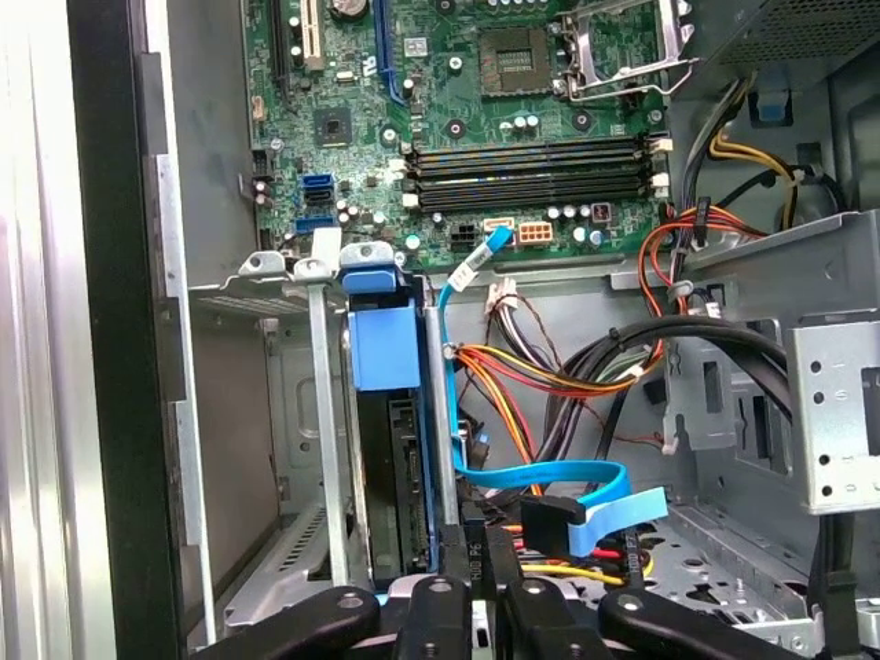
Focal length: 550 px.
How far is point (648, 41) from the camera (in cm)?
31.9
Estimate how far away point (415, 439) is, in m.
0.182
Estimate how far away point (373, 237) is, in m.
0.316
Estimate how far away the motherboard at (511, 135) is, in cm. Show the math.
Physical span ≈ 23.7 cm
Edge pixels: (252, 135), (662, 135)
Span in the image = 662 − 252 = 410 px
Depth = focal length × physical span ÷ span in the image = 550 × 23.7 ÷ 410 = 31.8 cm
